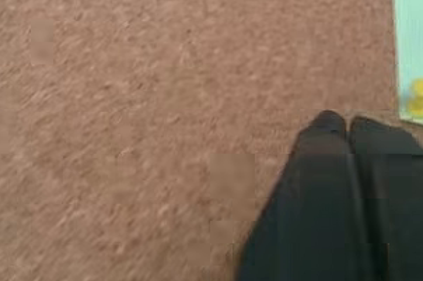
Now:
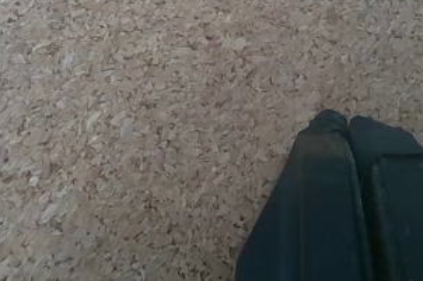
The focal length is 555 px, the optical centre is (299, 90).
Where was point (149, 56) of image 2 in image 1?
[204, 166]
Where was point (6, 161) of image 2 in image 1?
[101, 234]
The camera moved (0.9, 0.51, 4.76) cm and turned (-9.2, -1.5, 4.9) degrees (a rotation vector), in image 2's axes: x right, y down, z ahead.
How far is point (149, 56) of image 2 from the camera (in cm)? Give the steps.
Same point in image 1: (204, 166)
Lens distortion: small
Without the rotation = (204, 166) rotated by (9.2, 1.5, -4.9) degrees = (223, 83)
Disparity in x = 223 - 149 = 74 px
Pixels from centre = 223 - 299 = -76 px
Depth = (focal length * move right - pixels from centre * move ahead) / disparity = (555 * 0.9 - (-76) * 4.76) / 74 = (499.5 - (-361.76)) / 74 = 861.26 / 74 = 11.6 cm
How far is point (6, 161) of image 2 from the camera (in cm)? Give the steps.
Same point in image 1: (101, 234)
Lens distortion: small
Without the rotation = (101, 234) rotated by (9.2, 1.5, -4.9) degrees = (132, 156)
Disparity in x = 132 - 6 = 126 px
Pixels from centre = 132 - 299 = -167 px
Depth = (focal length * move right - pixels from centre * move ahead) / disparity = (555 * 0.9 - (-167) * 4.76) / 126 = (499.5 - (-794.92)) / 126 = 1294.42 / 126 = 10.3 cm
